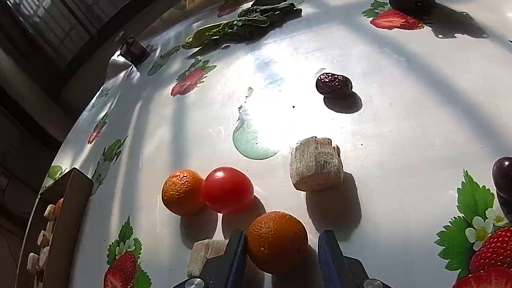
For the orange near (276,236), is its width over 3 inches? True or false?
false

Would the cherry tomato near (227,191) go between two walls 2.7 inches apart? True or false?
true

